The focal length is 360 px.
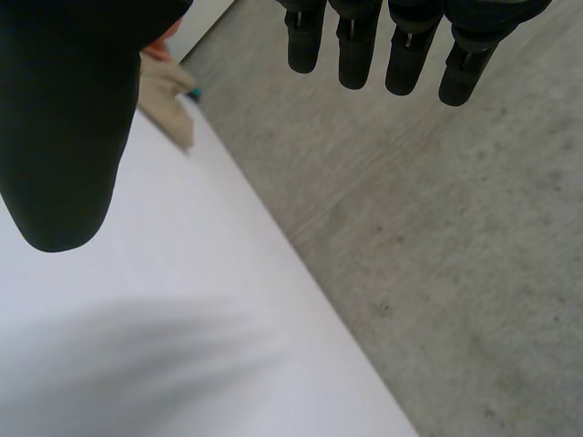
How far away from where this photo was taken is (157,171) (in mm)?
449

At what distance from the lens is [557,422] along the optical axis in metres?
0.477

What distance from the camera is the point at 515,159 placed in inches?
21.87

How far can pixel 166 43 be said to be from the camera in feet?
2.906

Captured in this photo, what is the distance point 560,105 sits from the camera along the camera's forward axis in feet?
1.775

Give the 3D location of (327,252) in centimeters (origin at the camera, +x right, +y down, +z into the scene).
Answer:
(7.3, 6.9, 66.8)

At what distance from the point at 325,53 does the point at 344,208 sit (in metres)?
0.334

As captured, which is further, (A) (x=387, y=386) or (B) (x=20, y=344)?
(A) (x=387, y=386)

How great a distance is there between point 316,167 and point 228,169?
17.5 centimetres

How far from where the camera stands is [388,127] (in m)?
0.657

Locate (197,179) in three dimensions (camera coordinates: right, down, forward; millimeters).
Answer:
(-136, -53, 537)

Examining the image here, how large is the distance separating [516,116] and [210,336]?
0.565 meters

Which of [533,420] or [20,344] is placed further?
[533,420]

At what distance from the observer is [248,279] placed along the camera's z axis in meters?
0.444

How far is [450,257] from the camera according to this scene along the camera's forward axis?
0.572 metres

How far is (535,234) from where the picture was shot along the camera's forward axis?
1.727ft

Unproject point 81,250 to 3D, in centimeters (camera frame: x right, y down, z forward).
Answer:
(-15.4, 2.6, 26.5)

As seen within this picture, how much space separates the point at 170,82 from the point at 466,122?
502 millimetres

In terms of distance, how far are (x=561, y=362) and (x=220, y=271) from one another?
0.478 metres

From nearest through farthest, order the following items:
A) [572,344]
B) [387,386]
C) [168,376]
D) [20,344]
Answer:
[20,344]
[168,376]
[572,344]
[387,386]

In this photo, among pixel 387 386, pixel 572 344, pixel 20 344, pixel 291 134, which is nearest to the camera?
pixel 20 344

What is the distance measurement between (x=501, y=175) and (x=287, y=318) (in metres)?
0.402

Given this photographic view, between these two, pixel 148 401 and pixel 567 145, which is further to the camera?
pixel 567 145
